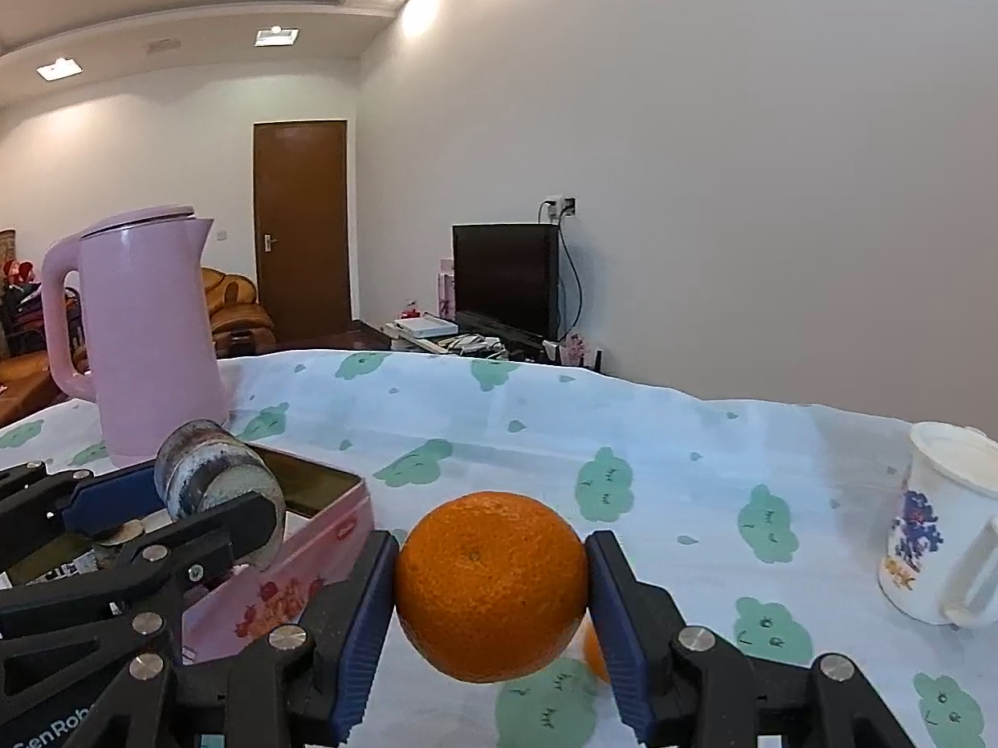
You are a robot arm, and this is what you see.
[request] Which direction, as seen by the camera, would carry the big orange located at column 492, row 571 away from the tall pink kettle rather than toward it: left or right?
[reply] right
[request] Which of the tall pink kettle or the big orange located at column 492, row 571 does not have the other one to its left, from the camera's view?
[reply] the tall pink kettle
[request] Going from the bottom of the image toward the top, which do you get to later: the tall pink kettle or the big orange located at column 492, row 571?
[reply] the tall pink kettle
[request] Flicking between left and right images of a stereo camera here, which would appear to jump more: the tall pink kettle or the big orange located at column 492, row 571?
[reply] the big orange
